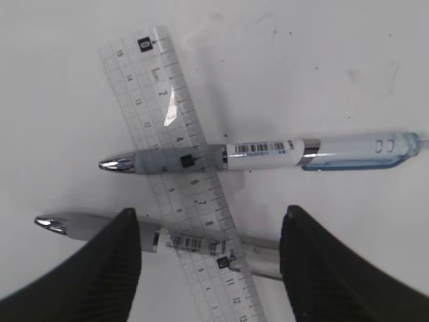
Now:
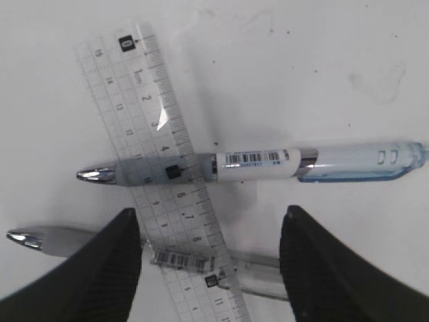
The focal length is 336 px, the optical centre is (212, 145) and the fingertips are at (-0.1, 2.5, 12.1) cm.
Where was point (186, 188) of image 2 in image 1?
[198, 176]
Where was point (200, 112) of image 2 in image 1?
[211, 106]
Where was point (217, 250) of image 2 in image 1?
[228, 233]
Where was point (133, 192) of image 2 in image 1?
[151, 180]
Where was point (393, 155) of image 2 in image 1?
[390, 145]
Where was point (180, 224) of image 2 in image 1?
[194, 209]
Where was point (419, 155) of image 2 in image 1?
[414, 144]
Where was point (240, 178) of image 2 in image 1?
[249, 167]
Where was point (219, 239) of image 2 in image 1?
[230, 223]
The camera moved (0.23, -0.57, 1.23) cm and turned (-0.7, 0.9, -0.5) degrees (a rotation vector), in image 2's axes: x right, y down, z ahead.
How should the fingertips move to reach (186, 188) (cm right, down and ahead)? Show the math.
Same point in image 1: (198, 176)
Lens distortion: small
Without the rotation = (198, 176) rotated by (0.7, -0.9, 0.5) degrees = (192, 172)
Shift in y = 172 - 188 = -16 px
Pixels from centre = 172 - 145 = 27 px
Depth = (focal length × move down - pixels from centre × move ahead) / shift = (336 × (-0.57) - 27 × 1.23) / (-16) = (-191.52 - 33.21) / (-16) = -224.73 / (-16) = 14.0 cm
Right of the camera = (x - centre x) × depth / focal length = (186 - 212) × 14.0 / 336 = -1.1 cm
Down from the camera = (y - centre y) × depth / focal length = (188 - 145) × 14.0 / 336 = 1.8 cm
Offset = (right, down, depth) - fingertips = (-1.1, 1.8, 14.0) - (-0.1, 2.5, 12.1) = (-1.0, -0.7, 1.9) cm
Between the fingers? no
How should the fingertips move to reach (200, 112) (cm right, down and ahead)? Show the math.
Same point in image 1: (211, 106)
Lens distortion: small
Without the rotation = (211, 106) rotated by (0.7, -0.9, 0.5) degrees = (206, 102)
Shift in y = 102 - 112 = -10 px
Pixels from centre = 102 - 145 = -43 px
Depth = (focal length × move down - pixels from centre × move ahead) / shift = (336 × (-0.57) - (-43) × 1.23) / (-10) = (-191.52 - (-52.89)) / (-10) = -138.63 / (-10) = 13.9 cm
Right of the camera = (x - centre x) × depth / focal length = (200 - 212) × 13.9 / 336 = -0.5 cm
Down from the camera = (y - centre y) × depth / focal length = (112 - 145) × 13.9 / 336 = -1.4 cm
Offset = (right, down, depth) - fingertips = (-0.5, -1.4, 13.9) - (-0.1, 2.5, 12.1) = (-0.4, -3.9, 1.8) cm
Between the fingers? no
